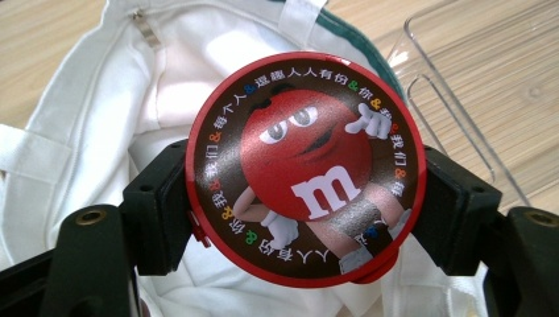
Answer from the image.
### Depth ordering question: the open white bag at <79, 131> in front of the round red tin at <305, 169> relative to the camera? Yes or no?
no

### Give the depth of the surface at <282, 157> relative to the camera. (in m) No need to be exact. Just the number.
0.08

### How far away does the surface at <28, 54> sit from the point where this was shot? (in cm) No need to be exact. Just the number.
28

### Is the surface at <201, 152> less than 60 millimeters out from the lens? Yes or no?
no

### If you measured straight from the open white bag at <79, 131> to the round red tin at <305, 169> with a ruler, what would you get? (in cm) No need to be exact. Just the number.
18

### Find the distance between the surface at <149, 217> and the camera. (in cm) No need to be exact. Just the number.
7

